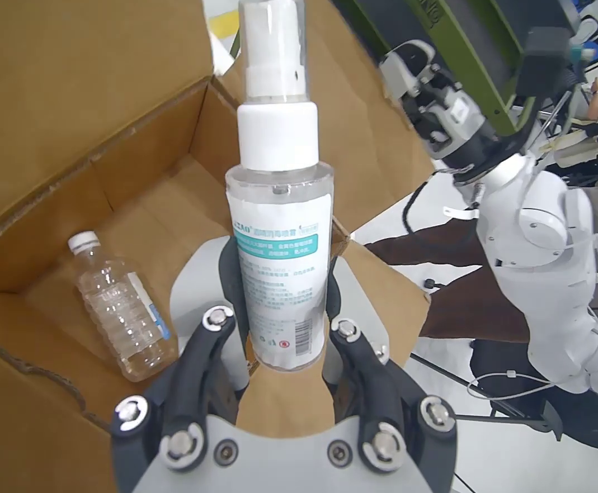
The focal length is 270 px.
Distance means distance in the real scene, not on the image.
The spot at 70,256 and the spot at 489,355 are 140.2 centimeters apart.
Measured from the camera, the closer of the spot at 99,28 and the spot at 433,280 is the spot at 99,28.
Looking through the camera, the spot at 489,355 is about 108.9 centimeters away.
The scene depth at the spot at 354,194 is 31.8 centimeters.
Of the spot at 297,472 and the spot at 70,256, the camera is farther from the spot at 70,256.
Taking depth into account, the spot at 297,472 and the spot at 566,371 are 56.7 centimeters apart.
